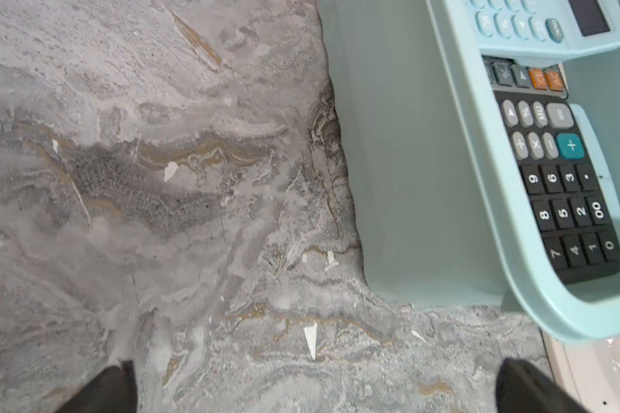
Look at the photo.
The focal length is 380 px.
Based on this photo, does the end effector appear right of the pale teal plastic storage box @ (445, 221)?
No

If the gripper were moved 20 centimetres forward, would its fingertips stop short of the pale teal plastic storage box @ (445, 221)?
No

